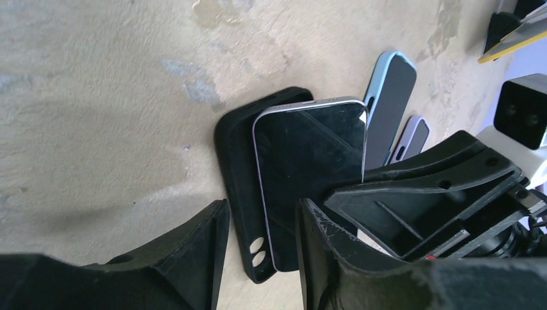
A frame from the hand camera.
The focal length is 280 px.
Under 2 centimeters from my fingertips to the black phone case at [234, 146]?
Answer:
No
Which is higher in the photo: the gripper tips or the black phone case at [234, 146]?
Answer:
The black phone case at [234, 146]
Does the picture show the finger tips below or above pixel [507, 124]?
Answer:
Below
